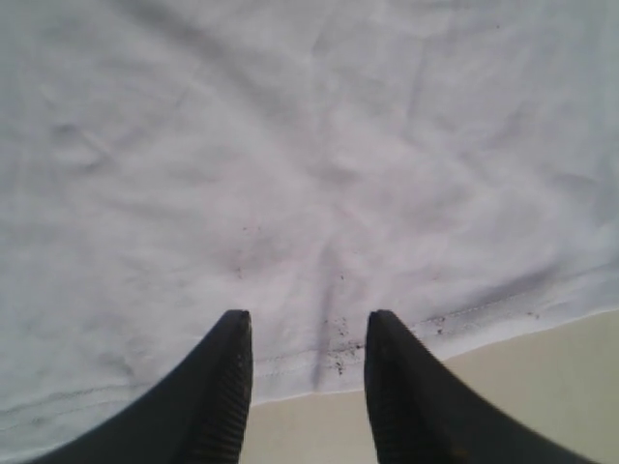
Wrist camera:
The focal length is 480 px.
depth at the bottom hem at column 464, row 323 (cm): 22.3
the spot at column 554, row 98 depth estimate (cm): 21.2
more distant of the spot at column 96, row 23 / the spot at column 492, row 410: spot at column 96, row 23
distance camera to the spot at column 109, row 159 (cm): 20.6
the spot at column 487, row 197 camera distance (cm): 21.7
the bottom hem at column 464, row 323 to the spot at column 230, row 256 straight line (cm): 11.3
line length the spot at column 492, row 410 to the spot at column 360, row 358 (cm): 14.8
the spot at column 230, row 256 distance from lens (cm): 21.4
